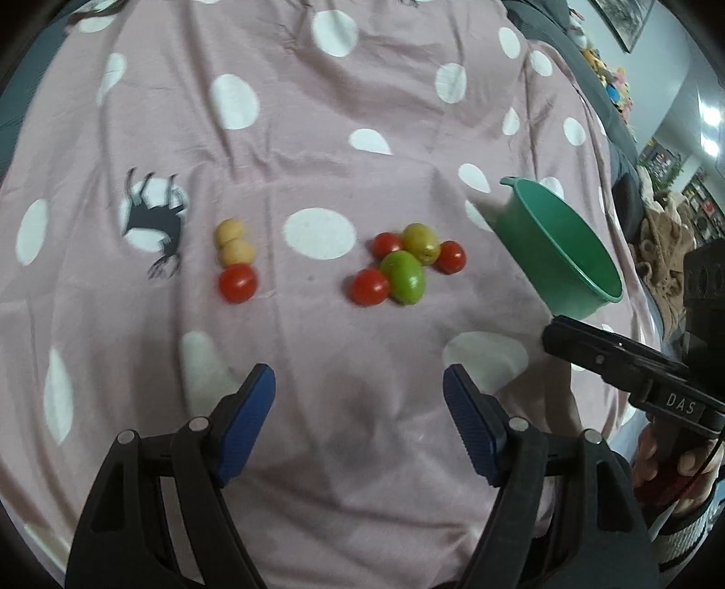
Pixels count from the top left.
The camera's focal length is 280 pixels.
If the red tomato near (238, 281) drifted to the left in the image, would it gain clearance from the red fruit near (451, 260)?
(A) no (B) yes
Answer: B
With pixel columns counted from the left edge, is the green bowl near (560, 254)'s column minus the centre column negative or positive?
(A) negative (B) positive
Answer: B
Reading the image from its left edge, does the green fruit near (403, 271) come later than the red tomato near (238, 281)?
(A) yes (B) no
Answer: A
